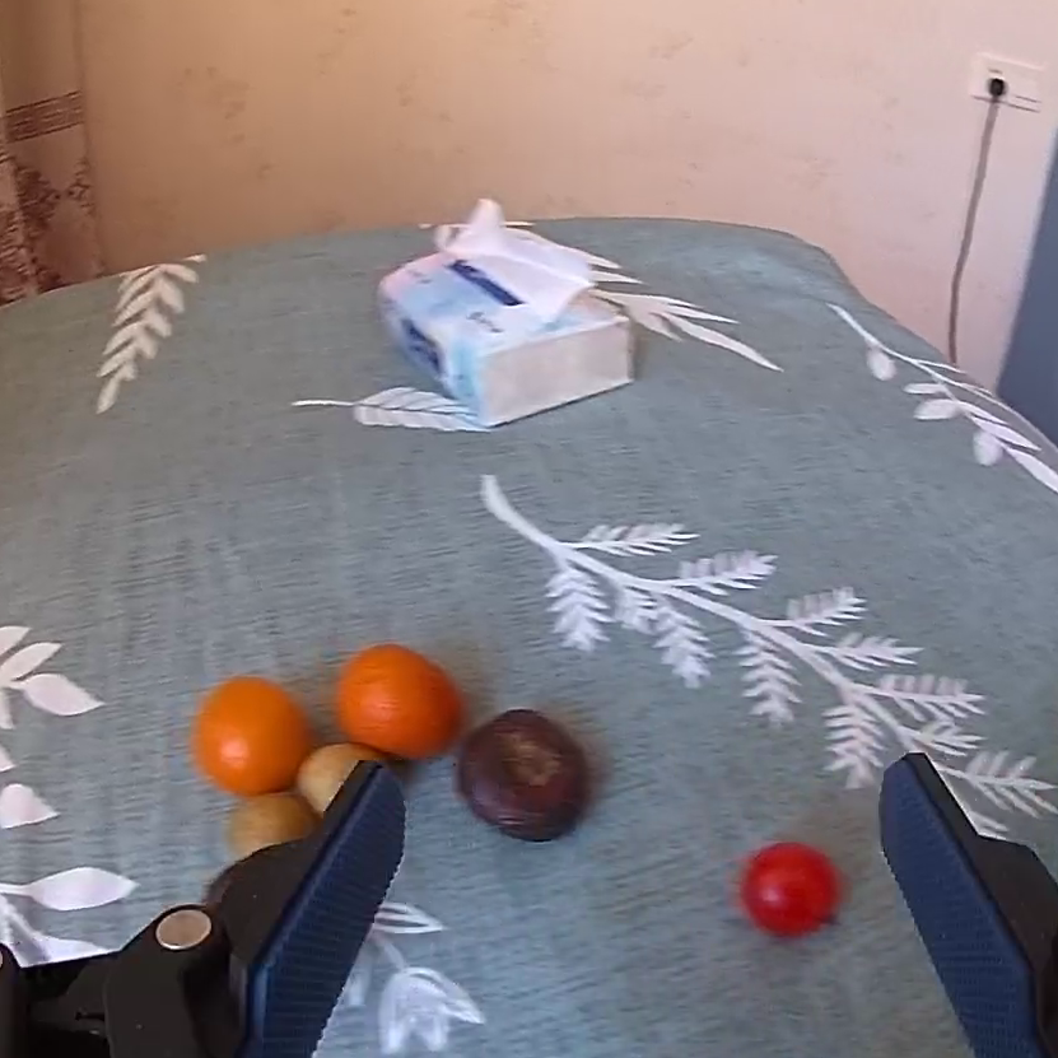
1. Jaw opening for the dark fruit at pixel (525, 781)? Roughly is fine.
Roughly 4 centimetres.
2. Tell me which of the tissue box and the orange at pixel (250, 735) is more distant from the lens.
The tissue box.
3. What distance is there between the dark fruit at pixel (525, 781) and the orange at pixel (250, 735)? Roughly is fine.
Roughly 8 centimetres.
